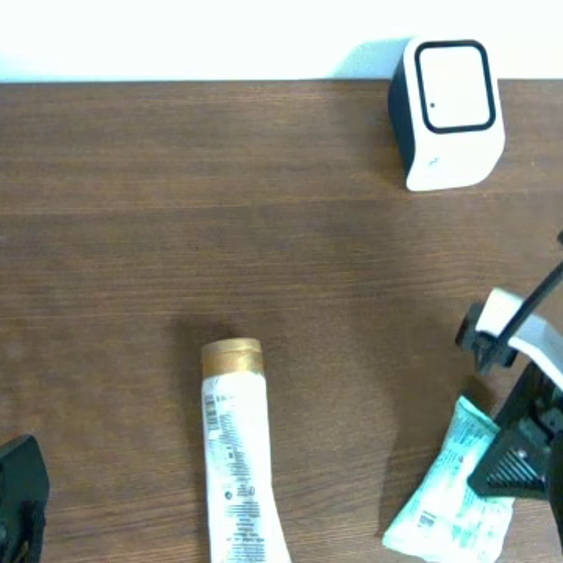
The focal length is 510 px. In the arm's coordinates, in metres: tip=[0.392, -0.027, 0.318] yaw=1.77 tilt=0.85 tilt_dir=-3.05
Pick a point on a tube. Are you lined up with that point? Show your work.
Tube: pixel (244, 524)
Spot straight below the gripper: (252, 480)
Offset right in the image ≈ -0.004 m
Offset up in the image ≈ -0.029 m
Image right, in the arm's axes = (cos(yaw), sin(yaw)) = (cos(1.77), sin(1.77)) = (-0.198, 0.980)
Image up, in the arm's axes = (-sin(yaw), cos(yaw)) = (-0.980, -0.198)
Move = offset right × image right + offset up × image up = -0.004 × (-0.198, 0.980) + (-0.029) × (-0.980, -0.198) = (0.029, 0.002) m
Goal = tip + move = (0.392, -0.027) + (0.029, 0.002) = (0.421, -0.025) m
Distance to move = √(0.029² + 0.002²) = 0.029 m
Lined up (within 0.02 m)? 0.029 ≥ 0.02, so no
